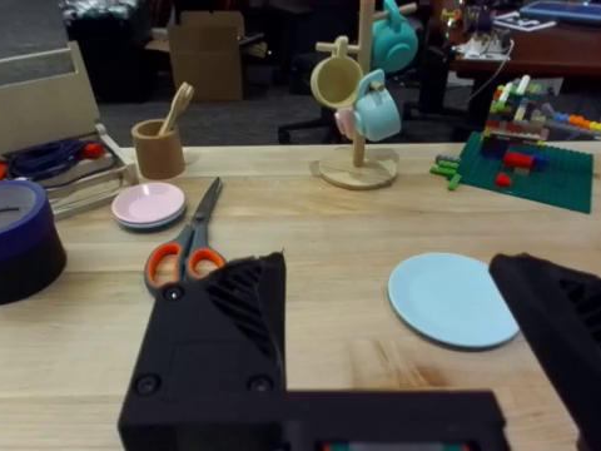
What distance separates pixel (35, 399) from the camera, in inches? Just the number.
12.7
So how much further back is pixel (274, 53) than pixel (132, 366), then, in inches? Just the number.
118.9
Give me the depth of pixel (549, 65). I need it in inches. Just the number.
52.8
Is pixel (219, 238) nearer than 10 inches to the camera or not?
no
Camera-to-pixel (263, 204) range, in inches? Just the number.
21.0
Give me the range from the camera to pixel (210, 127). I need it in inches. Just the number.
110.2
